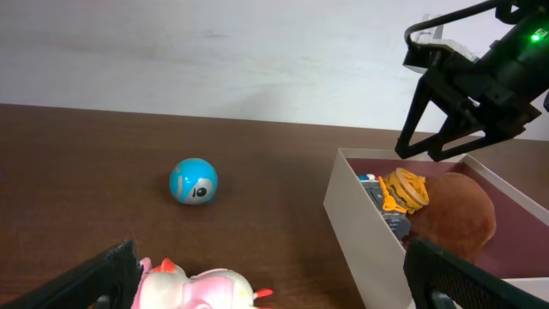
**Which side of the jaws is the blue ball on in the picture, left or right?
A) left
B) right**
A

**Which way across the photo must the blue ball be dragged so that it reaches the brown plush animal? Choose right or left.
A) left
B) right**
B

